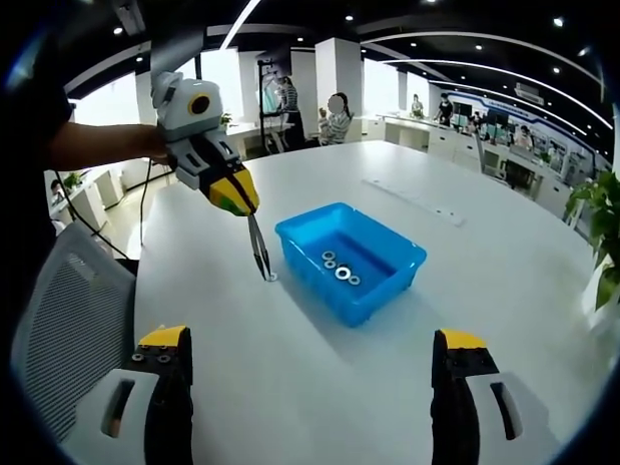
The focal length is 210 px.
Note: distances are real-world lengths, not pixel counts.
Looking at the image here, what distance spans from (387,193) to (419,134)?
3173mm

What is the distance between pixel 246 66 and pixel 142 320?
14.378 feet

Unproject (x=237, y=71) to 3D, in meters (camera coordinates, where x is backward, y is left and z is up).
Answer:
(-2.956, 1.367, 3.022)

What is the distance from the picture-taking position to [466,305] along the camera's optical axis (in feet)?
0.681

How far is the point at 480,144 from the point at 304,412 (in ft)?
6.961

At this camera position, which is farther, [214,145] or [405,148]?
[405,148]

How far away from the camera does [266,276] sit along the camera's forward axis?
27.4 centimetres

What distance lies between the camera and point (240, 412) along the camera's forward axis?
0.426 feet

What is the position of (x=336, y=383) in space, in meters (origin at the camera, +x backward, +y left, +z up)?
(-0.156, -0.023, -0.137)

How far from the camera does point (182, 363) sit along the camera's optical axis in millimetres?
67

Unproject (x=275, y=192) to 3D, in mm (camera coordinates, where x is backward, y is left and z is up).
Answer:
(-512, 84, 98)

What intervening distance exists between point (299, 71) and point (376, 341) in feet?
15.334

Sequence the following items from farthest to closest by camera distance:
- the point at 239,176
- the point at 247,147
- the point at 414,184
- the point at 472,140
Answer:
the point at 247,147, the point at 472,140, the point at 414,184, the point at 239,176

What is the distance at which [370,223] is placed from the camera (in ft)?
0.956

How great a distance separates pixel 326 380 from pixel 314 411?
0.034m

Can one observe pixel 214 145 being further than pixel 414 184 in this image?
No

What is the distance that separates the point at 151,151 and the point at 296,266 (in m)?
0.244

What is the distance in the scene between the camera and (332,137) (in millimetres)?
2102

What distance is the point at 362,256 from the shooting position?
0.986ft

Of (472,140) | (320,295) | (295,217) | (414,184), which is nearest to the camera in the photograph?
(320,295)

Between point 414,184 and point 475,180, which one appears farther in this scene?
point 475,180

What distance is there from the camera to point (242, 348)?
189 mm

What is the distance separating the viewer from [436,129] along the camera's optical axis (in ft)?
6.698
